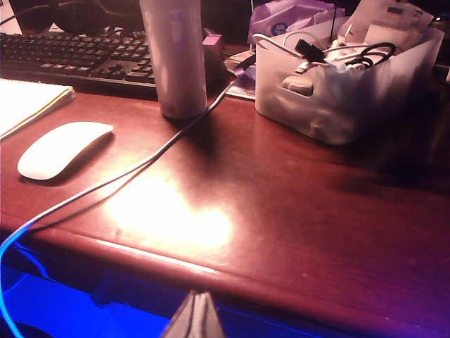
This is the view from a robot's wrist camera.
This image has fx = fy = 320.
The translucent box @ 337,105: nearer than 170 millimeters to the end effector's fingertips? no
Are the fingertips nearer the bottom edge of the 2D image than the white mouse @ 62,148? yes
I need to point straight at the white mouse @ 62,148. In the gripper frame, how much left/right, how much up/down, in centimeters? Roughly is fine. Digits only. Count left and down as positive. [18, 7]
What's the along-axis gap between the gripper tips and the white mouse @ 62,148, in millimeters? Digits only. 257
